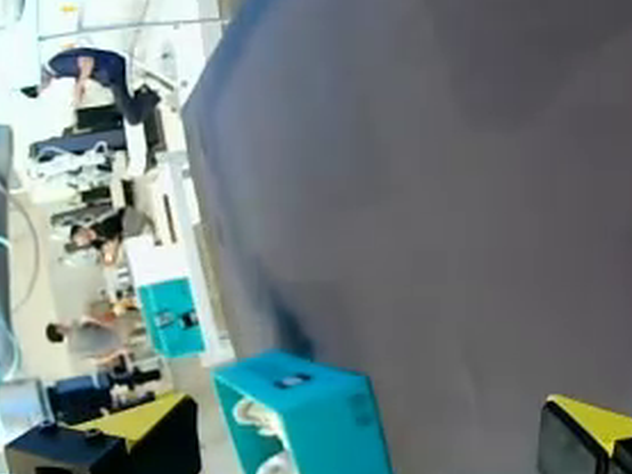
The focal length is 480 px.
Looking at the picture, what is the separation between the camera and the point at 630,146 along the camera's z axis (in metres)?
0.28

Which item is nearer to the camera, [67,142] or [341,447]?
[341,447]

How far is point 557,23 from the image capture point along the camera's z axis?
0.30 meters

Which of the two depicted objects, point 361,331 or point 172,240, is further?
point 172,240

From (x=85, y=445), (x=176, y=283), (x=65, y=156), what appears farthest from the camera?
(x=65, y=156)

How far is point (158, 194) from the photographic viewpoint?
192.3cm

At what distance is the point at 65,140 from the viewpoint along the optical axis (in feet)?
12.78

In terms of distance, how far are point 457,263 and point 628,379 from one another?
20.1 cm

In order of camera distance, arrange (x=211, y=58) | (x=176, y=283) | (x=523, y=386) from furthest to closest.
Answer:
(x=176, y=283) → (x=211, y=58) → (x=523, y=386)

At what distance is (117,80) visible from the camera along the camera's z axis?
3.30 m

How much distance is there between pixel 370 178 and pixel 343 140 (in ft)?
0.23

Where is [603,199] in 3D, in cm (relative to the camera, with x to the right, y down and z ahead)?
(20.7, -2.6, 30.4)

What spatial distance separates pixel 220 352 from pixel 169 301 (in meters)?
0.26

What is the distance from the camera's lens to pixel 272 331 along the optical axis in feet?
3.08

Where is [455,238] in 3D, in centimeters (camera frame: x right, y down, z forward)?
(13.4, 0.1, 45.3)

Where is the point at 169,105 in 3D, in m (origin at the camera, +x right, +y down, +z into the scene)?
(-1.205, -1.050, 3.710)

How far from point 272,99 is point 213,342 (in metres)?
1.20

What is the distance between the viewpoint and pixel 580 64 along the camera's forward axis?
0.29m

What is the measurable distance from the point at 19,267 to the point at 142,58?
3631mm

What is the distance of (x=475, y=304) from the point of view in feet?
1.46

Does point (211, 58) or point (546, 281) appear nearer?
point (546, 281)

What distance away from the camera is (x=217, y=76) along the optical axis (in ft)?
3.16

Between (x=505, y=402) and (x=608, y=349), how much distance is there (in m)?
0.14
